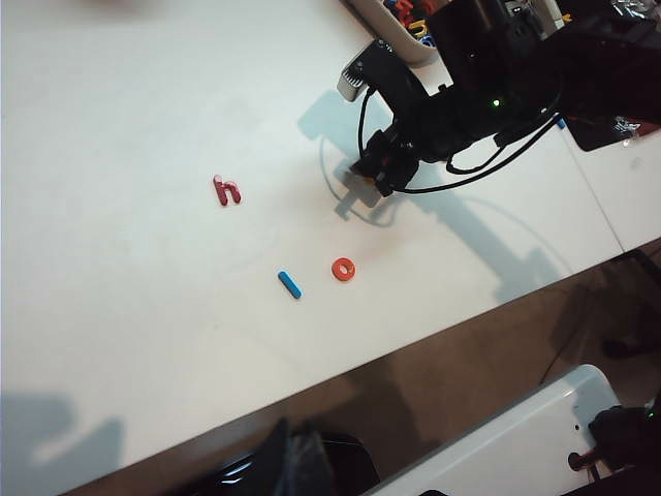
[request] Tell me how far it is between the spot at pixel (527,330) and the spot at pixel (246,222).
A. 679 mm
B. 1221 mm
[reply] B. 1221 mm
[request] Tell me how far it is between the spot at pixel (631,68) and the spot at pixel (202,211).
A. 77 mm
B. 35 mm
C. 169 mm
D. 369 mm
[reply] D. 369 mm
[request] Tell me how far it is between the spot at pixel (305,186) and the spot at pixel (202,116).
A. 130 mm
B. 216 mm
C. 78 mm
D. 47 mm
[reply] A. 130 mm
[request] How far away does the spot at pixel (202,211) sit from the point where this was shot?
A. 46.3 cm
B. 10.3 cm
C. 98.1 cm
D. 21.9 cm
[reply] A. 46.3 cm
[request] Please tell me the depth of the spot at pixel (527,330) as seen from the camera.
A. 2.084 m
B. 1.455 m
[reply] B. 1.455 m
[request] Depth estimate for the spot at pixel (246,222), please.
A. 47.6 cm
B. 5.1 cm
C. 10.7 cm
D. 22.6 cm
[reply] A. 47.6 cm
